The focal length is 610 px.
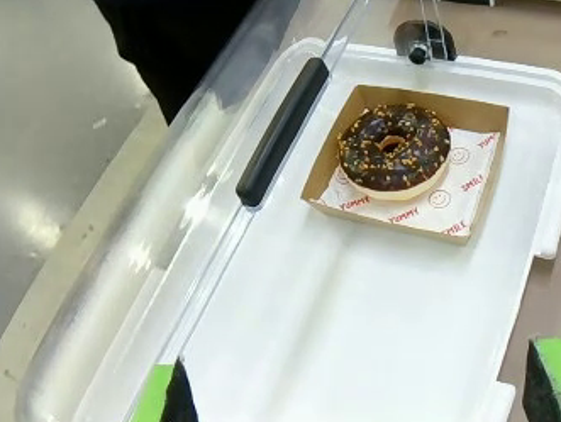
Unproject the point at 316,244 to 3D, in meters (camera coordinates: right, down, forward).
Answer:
(0.029, 0.028, 0.497)

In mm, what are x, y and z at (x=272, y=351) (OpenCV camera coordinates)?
(-7, 106, 456)

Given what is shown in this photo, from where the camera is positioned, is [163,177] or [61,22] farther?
[61,22]

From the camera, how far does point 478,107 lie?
48.9 cm

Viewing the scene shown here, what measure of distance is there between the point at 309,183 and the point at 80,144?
69.76 inches

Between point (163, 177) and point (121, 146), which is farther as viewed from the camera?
point (121, 146)

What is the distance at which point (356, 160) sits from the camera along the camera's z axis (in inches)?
19.25

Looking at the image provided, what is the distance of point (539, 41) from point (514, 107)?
102 mm

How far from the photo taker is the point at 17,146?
2.21 meters

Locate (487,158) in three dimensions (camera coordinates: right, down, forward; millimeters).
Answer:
(169, -42, 480)

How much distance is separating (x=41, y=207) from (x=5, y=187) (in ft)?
0.77

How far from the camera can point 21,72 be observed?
8.127 feet

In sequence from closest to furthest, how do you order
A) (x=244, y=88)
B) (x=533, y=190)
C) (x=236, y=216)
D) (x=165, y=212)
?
(x=236, y=216)
(x=165, y=212)
(x=244, y=88)
(x=533, y=190)

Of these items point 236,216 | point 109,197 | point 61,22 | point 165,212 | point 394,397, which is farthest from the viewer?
point 61,22

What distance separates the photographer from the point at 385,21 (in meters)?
0.61

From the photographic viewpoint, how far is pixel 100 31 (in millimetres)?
2426

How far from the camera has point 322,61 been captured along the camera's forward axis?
333mm

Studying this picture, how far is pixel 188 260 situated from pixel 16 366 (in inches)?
62.73

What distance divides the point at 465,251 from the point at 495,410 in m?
0.13

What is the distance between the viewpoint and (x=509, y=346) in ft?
1.34

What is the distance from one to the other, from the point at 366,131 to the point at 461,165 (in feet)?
0.28

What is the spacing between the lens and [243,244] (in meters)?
0.52
